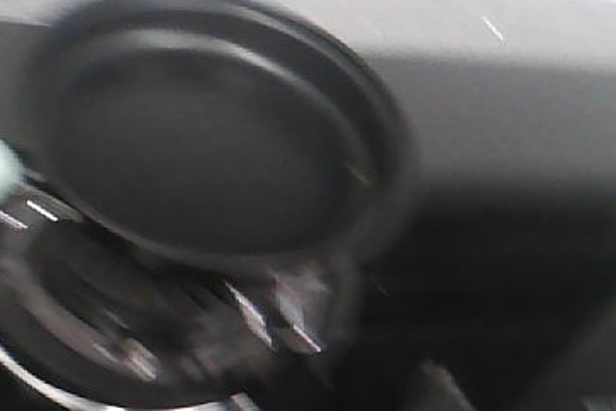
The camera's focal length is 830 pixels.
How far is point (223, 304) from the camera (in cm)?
33.7
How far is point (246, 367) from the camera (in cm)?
34.3
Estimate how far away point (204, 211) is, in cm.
32.4
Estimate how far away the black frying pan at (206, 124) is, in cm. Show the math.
Actual size ≈ 15.3 cm
Opposite edges: (30, 94), (411, 171)
Size in the image = √((411 - 30)² + (171 - 94)²) = 389 px
Depth = focal length · actual size / size in the image = 830 · 15.3 / 389 = 32.6 cm
